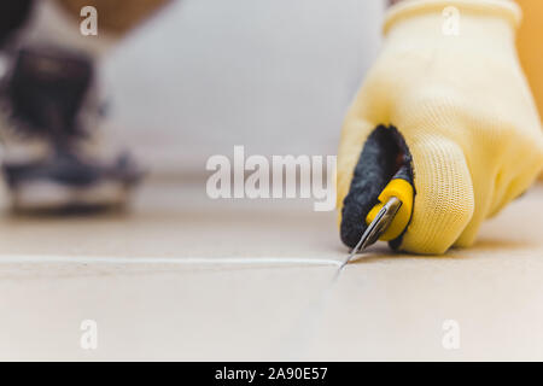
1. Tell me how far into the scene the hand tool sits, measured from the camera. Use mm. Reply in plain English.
Looks like 397 mm.
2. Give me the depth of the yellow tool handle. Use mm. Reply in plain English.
The yellow tool handle sits about 407 mm away.
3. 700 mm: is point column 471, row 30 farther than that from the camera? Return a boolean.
False
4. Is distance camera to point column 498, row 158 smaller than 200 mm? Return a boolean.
False
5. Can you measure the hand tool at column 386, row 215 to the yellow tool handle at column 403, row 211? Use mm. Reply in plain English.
roughly 14 mm
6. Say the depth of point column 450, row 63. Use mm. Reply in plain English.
Roughly 445 mm from the viewpoint.
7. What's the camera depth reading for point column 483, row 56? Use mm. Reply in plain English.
It's about 452 mm away.
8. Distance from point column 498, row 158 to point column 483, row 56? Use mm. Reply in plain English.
It's about 61 mm.
